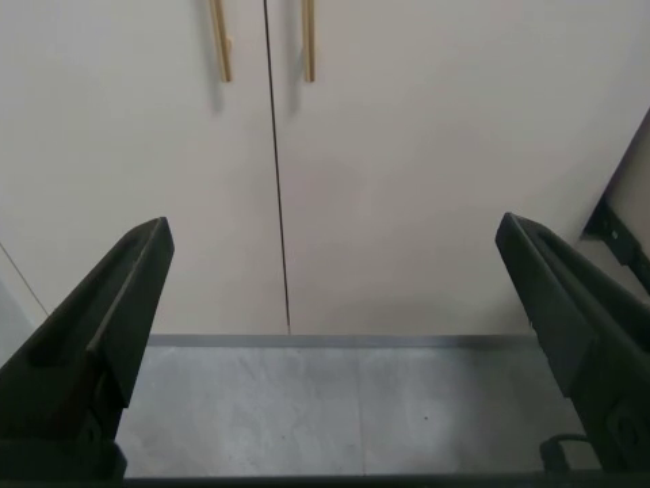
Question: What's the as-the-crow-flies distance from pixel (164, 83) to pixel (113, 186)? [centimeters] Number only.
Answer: 15.5

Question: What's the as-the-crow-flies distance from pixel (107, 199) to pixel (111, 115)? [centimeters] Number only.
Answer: 11.7

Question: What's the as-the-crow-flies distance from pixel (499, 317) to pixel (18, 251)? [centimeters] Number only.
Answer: 72.1

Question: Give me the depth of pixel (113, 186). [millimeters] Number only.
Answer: 520

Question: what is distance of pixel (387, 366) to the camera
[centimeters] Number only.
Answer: 81.2

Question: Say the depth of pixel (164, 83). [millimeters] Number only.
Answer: 439

